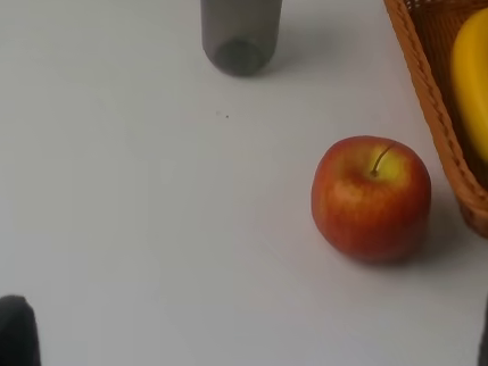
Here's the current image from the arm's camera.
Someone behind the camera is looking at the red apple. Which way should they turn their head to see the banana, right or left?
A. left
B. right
B
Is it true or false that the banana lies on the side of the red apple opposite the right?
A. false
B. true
A
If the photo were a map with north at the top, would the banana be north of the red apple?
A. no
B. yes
B
